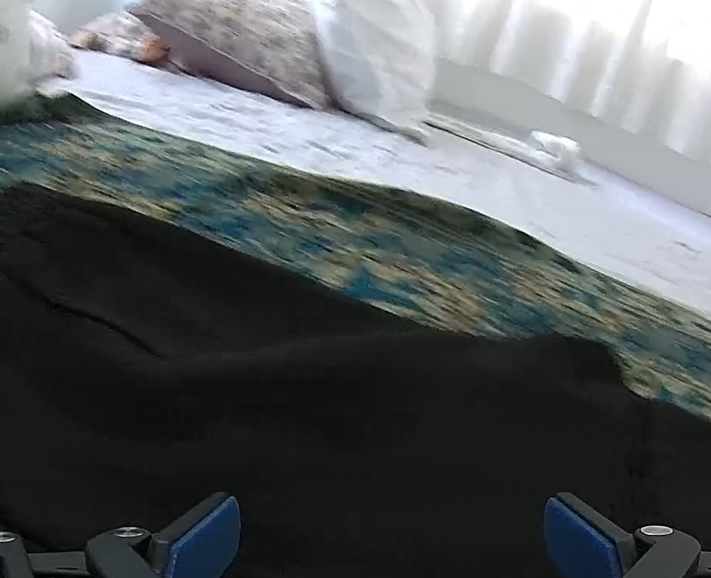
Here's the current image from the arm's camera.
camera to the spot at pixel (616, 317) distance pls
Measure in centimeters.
The depth is 48.5 cm.
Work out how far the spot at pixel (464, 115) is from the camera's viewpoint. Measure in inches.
Estimated at 62.7 in.
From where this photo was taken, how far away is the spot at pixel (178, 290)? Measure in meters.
0.270 m from the camera.
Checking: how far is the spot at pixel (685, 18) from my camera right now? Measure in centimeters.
Close to 137.6 cm.
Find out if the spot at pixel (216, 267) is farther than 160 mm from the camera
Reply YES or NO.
YES
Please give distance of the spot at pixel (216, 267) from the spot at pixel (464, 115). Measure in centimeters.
I'd say 144.0 cm.
